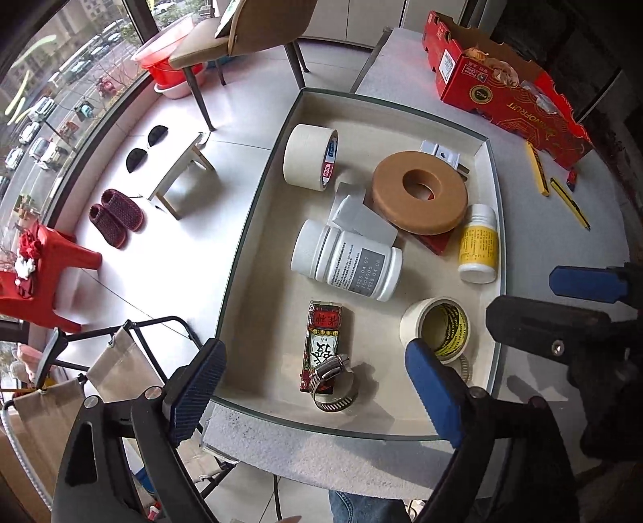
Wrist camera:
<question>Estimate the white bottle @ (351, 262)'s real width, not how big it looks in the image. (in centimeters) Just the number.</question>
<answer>3.4</answer>
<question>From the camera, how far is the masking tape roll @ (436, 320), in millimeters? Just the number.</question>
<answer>170</answer>
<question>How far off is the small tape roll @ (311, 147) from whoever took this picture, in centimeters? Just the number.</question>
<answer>15.1</answer>
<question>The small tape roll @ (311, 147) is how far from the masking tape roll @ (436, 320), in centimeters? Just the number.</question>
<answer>15.4</answer>
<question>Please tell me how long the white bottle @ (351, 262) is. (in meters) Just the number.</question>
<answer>0.065</answer>
